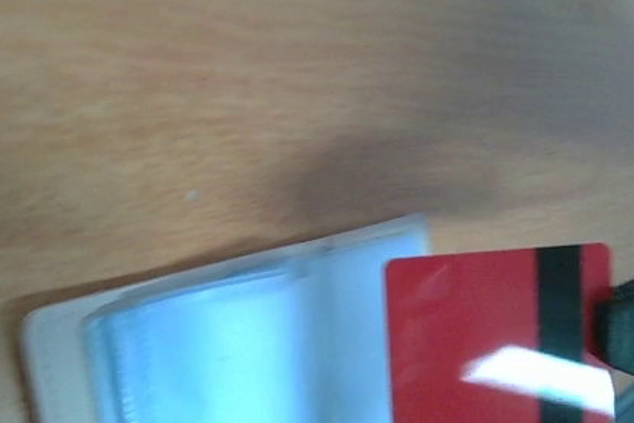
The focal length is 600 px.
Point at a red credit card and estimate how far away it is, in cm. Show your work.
Location: (500, 379)
Edge pixels: (393, 415), (611, 406)
Size in the image = sqrt((611 - 393)**2 + (415 - 406)**2) = 218 px
True size ~ 5.2 cm
Distance = focal length * true size / size in the image = 600 * 5.2 / 218 = 14.3 cm
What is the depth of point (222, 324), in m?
0.161
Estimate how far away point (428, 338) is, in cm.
14.5
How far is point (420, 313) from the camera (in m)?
0.144
